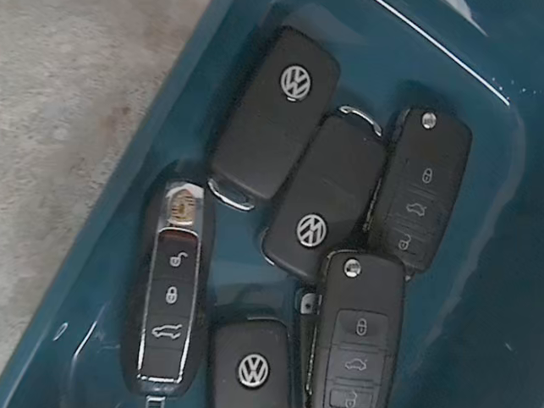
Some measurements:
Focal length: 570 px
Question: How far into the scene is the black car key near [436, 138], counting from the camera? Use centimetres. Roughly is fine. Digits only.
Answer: 22

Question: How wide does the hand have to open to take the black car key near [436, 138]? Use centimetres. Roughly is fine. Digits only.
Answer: 3

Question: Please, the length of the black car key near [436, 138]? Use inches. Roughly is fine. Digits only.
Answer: 2

